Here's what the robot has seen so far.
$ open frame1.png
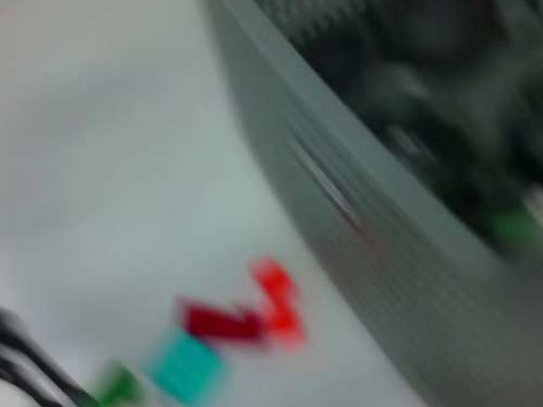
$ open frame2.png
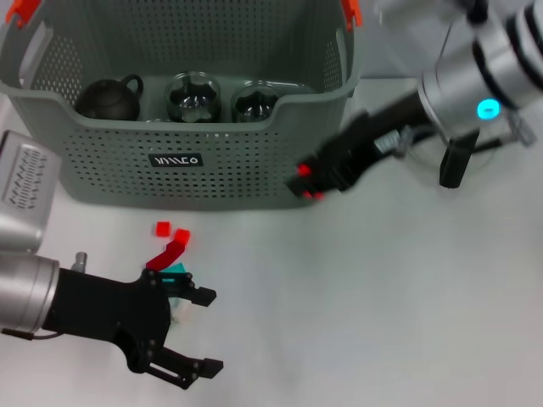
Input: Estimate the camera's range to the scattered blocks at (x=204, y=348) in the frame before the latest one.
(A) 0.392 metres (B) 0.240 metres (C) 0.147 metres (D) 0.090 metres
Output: A
